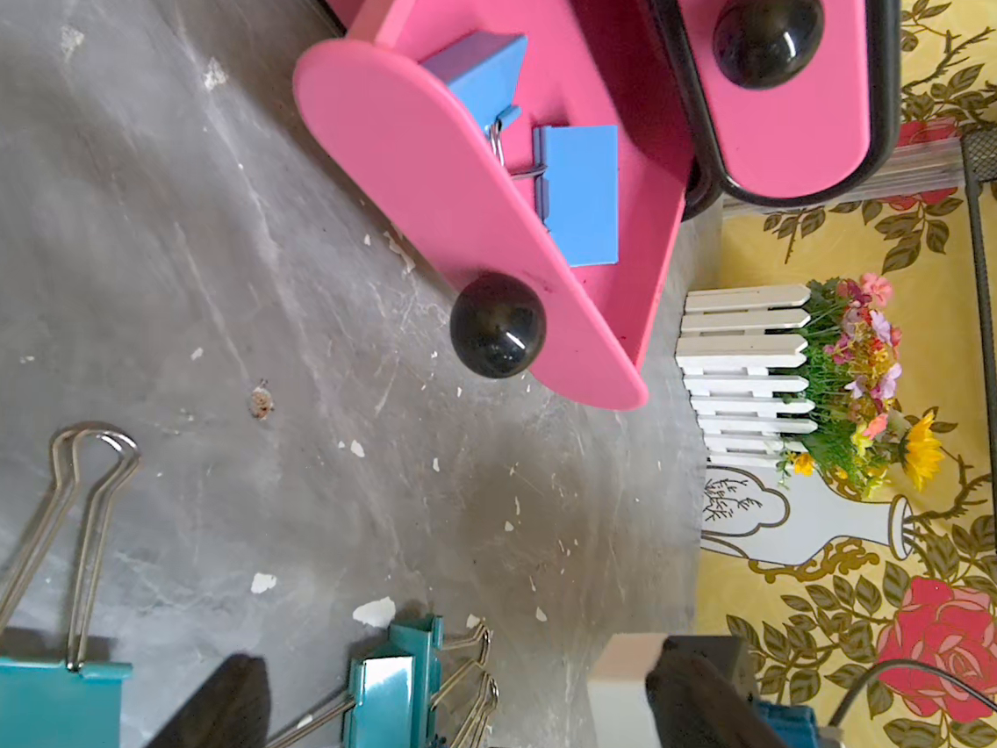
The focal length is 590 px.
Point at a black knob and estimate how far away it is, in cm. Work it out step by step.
Location: (770, 29)
Endpoints: (729, 3), (809, 60)
Apparent size = √((809 − 729)² + (60 − 3)²) = 98 px
Real size ≈ 2.9 cm
Depth = focal length × real size ÷ apparent size = 590 × 2.9 ÷ 98 = 17.5 cm
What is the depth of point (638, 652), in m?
0.183
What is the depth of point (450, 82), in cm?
16.4
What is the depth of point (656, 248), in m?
0.264
